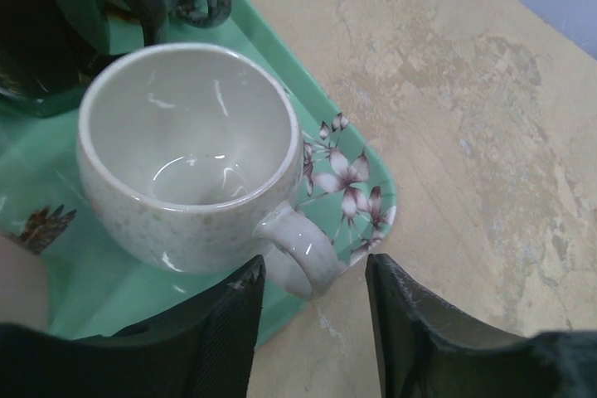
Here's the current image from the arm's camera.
Question: the white ceramic mug @ <191, 136>, width
Answer in a sentence.
Answer: Edge to edge, the white ceramic mug @ <191, 136> spans 81 mm.

Question: What's the distance to the white ceramic mug @ <191, 136> from the camera position? Answer in a sentence.
Answer: The depth of the white ceramic mug @ <191, 136> is 186 mm.

Question: From the camera, how far is the tray @ <110, 290>? Answer in a sentence.
Answer: The camera is separated from the tray @ <110, 290> by 180 mm.

